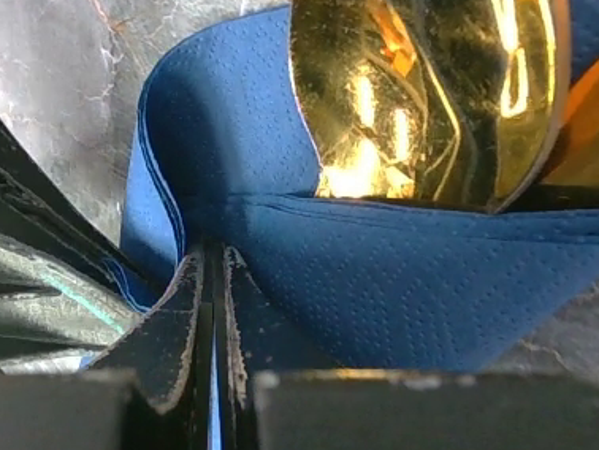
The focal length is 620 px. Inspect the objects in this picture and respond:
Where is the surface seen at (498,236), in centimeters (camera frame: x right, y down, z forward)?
(2.7, 0.1, 8.9)

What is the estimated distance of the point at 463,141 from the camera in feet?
0.294

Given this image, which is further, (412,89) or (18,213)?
(18,213)

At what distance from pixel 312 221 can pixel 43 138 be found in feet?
0.423

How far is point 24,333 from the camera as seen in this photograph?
0.547 ft

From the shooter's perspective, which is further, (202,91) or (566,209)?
(202,91)

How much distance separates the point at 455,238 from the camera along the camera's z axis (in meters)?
0.094

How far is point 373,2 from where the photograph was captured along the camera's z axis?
0.286 feet

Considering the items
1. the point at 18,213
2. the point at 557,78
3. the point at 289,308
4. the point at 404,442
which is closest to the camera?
the point at 404,442

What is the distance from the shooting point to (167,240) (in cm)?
15.3

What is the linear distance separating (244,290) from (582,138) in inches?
2.35

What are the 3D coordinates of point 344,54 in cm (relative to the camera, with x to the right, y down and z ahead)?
(0.7, -2.7, 9.6)

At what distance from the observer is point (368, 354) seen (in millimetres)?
114

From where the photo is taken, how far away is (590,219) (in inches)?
3.22

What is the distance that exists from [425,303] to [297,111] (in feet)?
0.135

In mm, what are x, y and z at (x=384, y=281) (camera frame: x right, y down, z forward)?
(14, 9, 107)

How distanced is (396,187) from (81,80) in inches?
4.34

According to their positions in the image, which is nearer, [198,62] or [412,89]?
[412,89]

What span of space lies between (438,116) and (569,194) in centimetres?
2.0

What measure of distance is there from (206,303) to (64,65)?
10.4 cm

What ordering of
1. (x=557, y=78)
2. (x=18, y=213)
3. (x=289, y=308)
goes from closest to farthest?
(x=557, y=78)
(x=289, y=308)
(x=18, y=213)

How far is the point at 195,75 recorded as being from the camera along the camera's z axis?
128 millimetres

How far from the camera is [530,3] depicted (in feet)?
0.239
